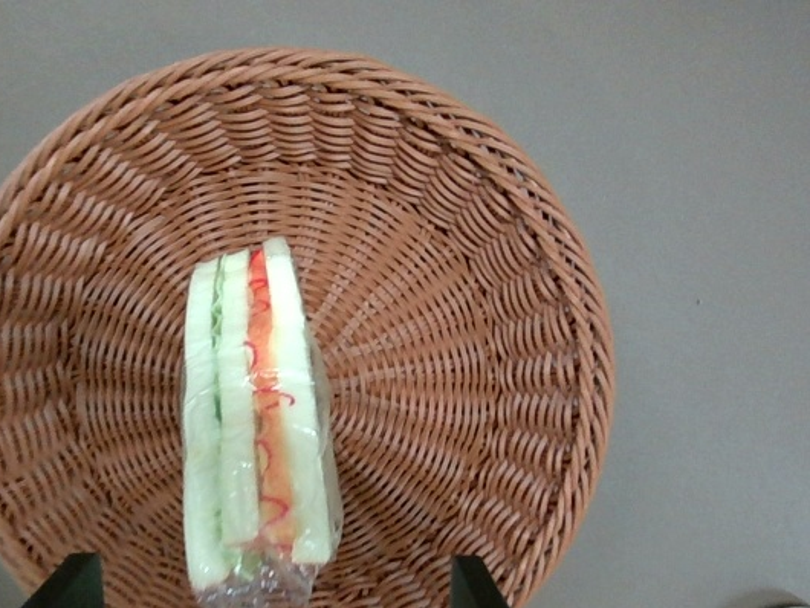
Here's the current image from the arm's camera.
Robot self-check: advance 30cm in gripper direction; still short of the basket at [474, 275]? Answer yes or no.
No
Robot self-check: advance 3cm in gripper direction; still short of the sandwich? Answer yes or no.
Yes
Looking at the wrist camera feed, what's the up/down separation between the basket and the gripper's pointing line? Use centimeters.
The end-effector-frame vertical offset from the gripper line to the basket comes out to 7.9cm up.
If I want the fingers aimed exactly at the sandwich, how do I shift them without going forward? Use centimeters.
The in-plane displacement between the gripper axis and the sandwich amounts to 1.1cm left and 2.8cm up.
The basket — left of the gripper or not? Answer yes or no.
No
